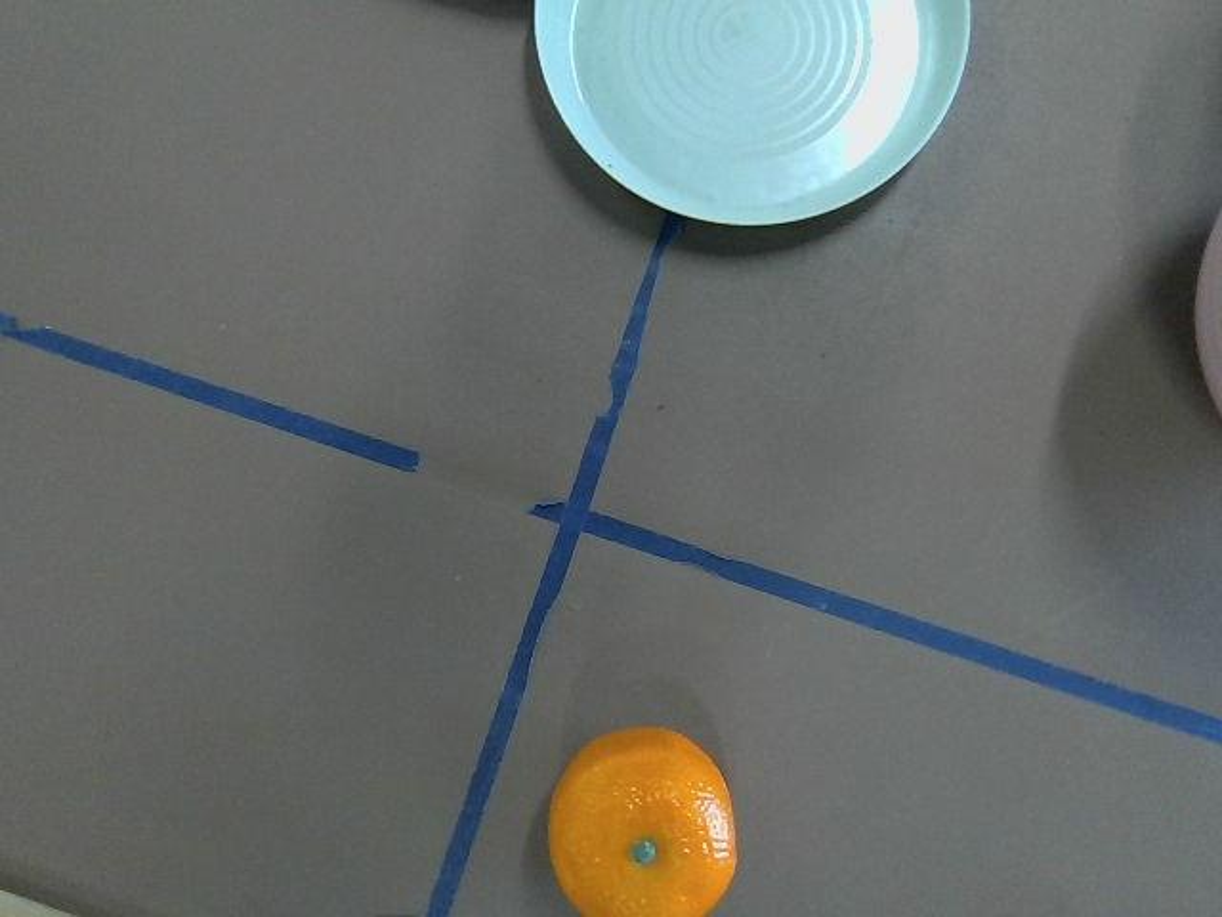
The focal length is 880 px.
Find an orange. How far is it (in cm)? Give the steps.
Position in the image: (642, 816)
Edges: (548, 822), (732, 822)
Size in pixels = 732 - 548 = 184 px
Physical size: about 6.8 cm
Distance = focal length * physical size / size in pixels = 880 * 6.8 / 184 = 32.5 cm
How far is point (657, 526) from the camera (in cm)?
37.8
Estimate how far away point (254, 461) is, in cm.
38.5
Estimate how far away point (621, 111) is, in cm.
38.3
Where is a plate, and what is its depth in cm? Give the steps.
Position in the image: (749, 113)
Edges: (560, 112), (946, 112)
Size in pixels = 946 - 560 = 386 px
Physical size: about 16.3 cm
Distance = focal length * physical size / size in pixels = 880 * 16.3 / 386 = 37.2 cm
